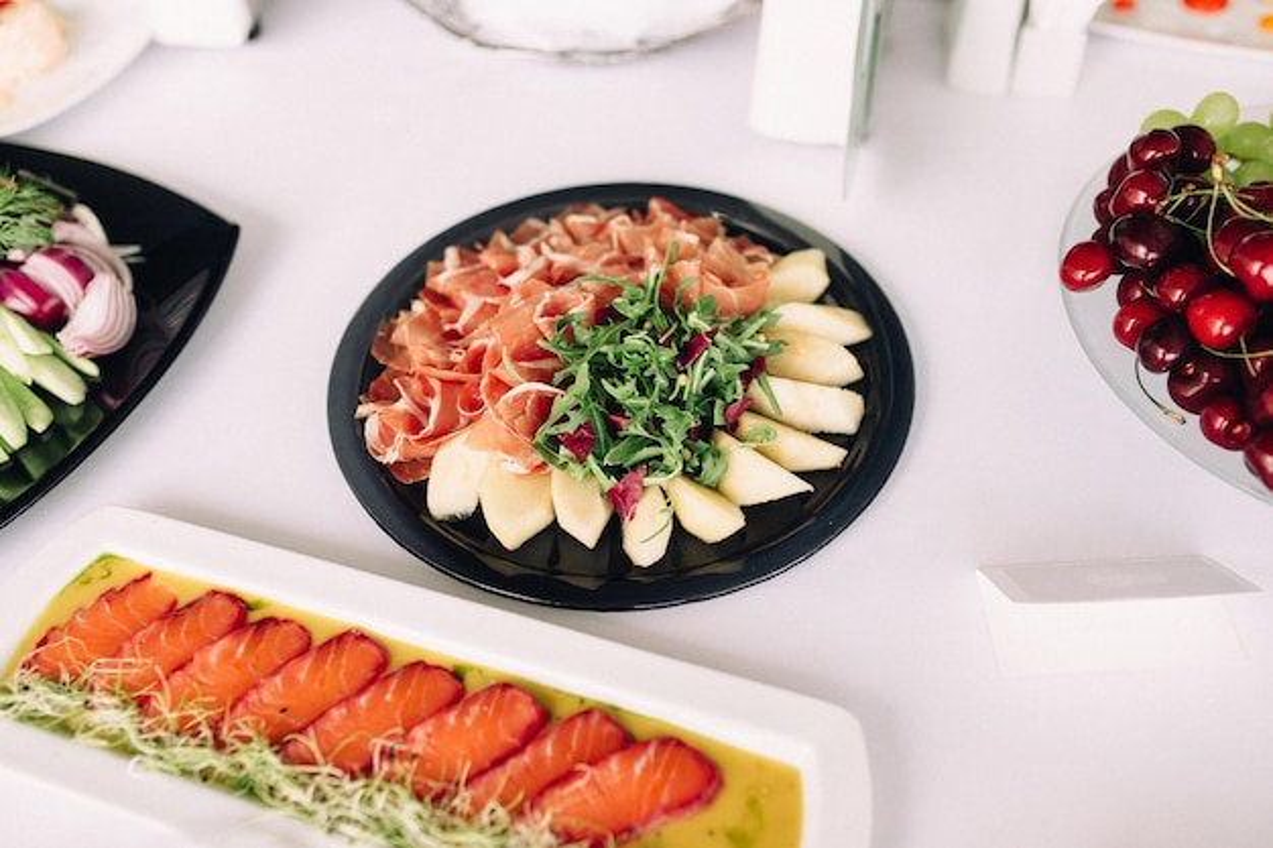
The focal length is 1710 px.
How much is the width of the appetizer platter @ x=621, y=395? In centimeters, please. Number only. 29.3
will need to grip the arugula garnish @ x=651, y=385, how wide is it
In centimeters, please. Number only. 13.3
Can you measure the appetizer platter @ x=621, y=395 to the arugula garnish @ x=651, y=385? In centimeters, please. Number only. 1.8
How long is the white paper card on table @ x=1111, y=615 in reality? In centimeters, please. Number only. 12.6
Estimate the distance between the camera and the white paper card on table @ x=1111, y=615. In centimeters, please. Number only. 79.1
